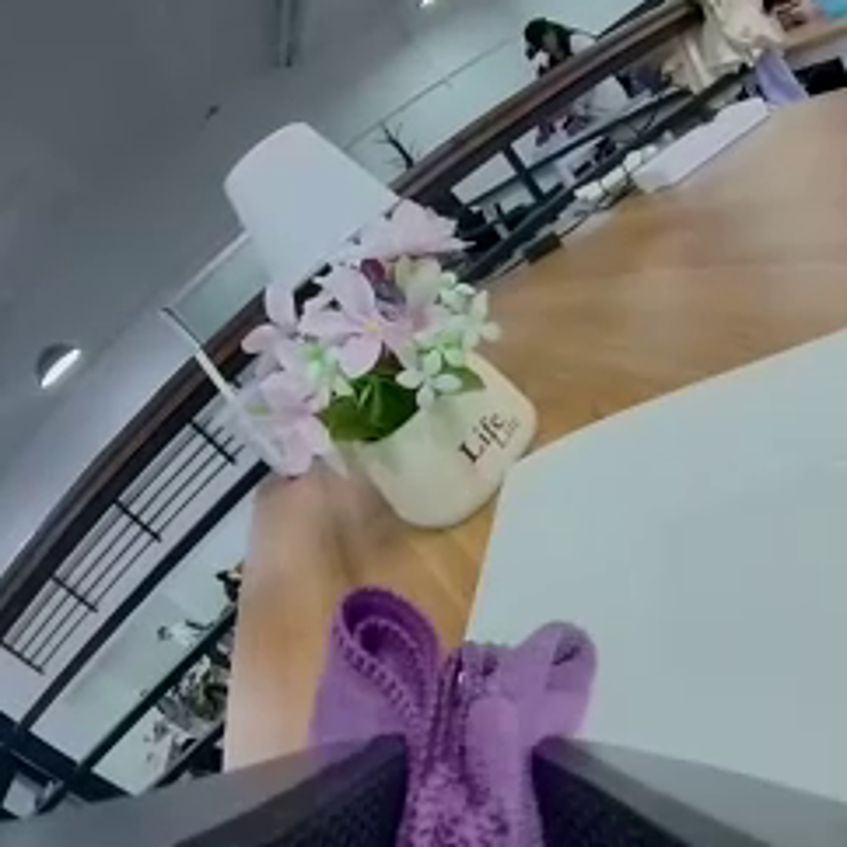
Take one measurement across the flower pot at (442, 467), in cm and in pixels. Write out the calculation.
Actual size ≈ 12.2 cm
Edge pixels: (383, 496), (525, 400)
Apparent size = √((525 - 383)² + (496 - 400)²) = 171 px
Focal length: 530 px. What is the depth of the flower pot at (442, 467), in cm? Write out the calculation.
Distance from the camera = focal length · actual size / apparent size = 530 · 12.2 / 171 = 37.8 cm
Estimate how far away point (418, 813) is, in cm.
10.1
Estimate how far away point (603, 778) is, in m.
0.088
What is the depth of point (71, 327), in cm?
458.2
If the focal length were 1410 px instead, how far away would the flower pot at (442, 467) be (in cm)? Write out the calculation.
Distance from the camera = focal length · actual size / apparent size = 1410 · 12.2 / 171 = 100.6 cm
